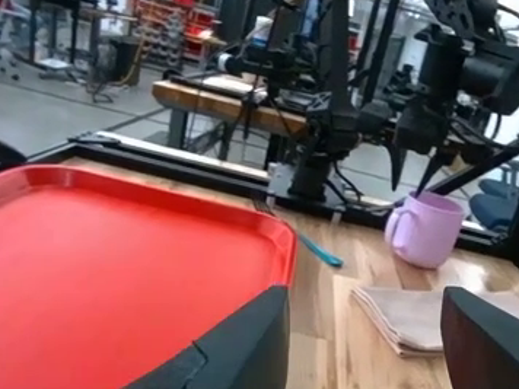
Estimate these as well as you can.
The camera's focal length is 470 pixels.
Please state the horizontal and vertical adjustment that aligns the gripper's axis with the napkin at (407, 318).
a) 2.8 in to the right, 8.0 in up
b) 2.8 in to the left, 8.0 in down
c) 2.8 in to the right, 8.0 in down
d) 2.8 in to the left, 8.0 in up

c) 2.8 in to the right, 8.0 in down

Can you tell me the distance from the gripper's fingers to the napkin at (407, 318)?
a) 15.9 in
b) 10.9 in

a) 15.9 in

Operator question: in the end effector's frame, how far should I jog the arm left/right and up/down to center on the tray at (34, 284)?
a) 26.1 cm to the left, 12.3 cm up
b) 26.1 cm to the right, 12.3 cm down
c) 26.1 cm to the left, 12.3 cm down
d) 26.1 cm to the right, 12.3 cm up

c) 26.1 cm to the left, 12.3 cm down

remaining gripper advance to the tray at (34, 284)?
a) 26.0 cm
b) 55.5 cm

a) 26.0 cm

